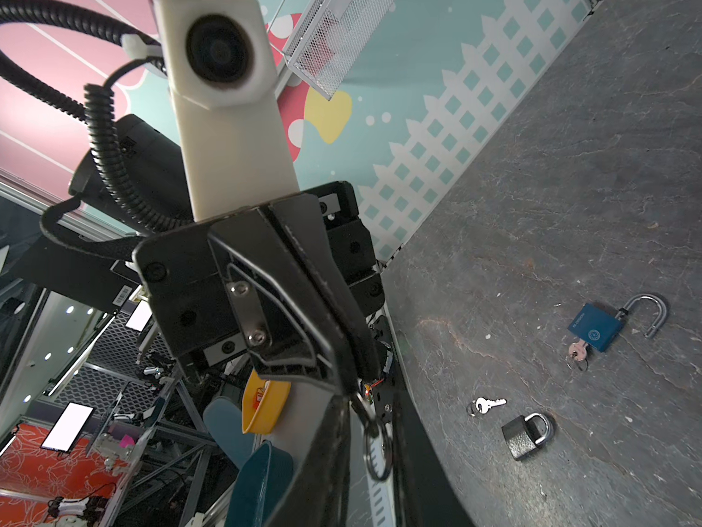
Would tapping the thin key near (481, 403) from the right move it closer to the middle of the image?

yes

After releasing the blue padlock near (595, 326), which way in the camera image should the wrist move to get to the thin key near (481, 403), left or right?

left

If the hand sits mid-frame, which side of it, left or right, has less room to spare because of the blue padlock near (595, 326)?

right

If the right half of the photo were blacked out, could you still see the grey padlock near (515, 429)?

no

